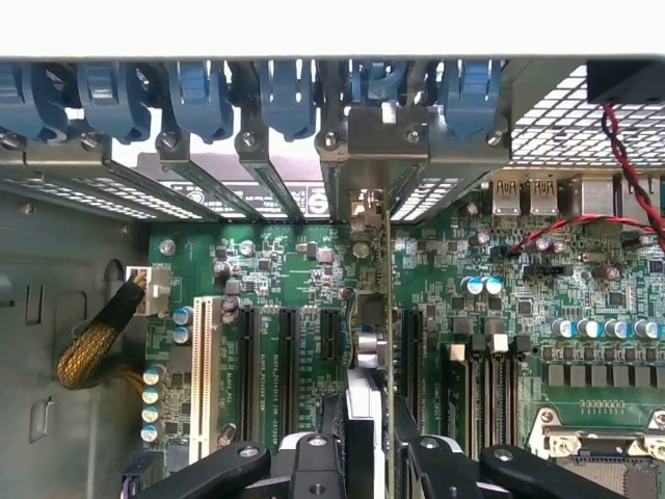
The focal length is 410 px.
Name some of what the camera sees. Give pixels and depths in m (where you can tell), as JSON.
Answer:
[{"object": "blue retaining clips", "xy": [286, 95], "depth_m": 0.090}, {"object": "motherboard", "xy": [290, 260], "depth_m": 0.212}, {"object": "gpu", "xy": [372, 343]}]

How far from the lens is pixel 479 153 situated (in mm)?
103

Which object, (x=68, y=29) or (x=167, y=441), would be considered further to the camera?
(x=167, y=441)

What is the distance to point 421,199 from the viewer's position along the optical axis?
14.9 centimetres

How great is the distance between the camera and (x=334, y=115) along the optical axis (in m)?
0.102

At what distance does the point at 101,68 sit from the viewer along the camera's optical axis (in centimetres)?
8.9

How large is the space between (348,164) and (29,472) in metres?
0.156

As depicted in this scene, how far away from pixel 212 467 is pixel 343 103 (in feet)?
0.306

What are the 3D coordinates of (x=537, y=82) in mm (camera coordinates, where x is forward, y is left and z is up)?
(100, -51, 43)

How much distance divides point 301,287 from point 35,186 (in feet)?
0.396

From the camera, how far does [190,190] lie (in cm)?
14.8

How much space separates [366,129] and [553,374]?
0.169m

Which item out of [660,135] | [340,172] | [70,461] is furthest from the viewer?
[70,461]

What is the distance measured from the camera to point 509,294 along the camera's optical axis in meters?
0.208

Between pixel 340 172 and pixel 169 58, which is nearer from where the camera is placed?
pixel 169 58

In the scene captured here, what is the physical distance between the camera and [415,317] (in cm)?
20.4

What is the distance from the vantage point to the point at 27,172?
11.0cm

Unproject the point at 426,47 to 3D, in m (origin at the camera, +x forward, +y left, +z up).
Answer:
(0.062, -0.014, 0.031)
